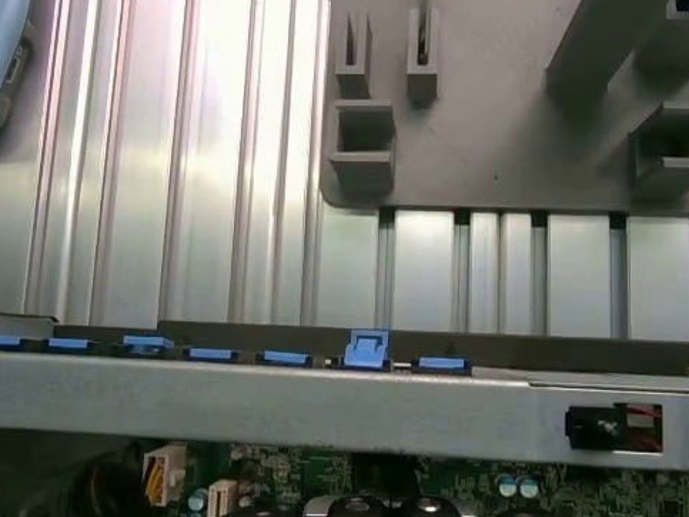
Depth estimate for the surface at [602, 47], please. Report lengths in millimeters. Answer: 257 millimeters.
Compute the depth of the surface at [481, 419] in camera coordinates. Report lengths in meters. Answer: 0.118 meters.
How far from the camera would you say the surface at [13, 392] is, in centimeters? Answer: 13.1 centimeters.
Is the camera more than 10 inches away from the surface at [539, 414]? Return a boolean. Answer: False
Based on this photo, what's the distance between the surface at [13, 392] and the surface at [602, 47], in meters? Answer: 0.265 meters.
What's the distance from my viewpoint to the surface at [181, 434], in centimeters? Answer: 12.5 centimeters.
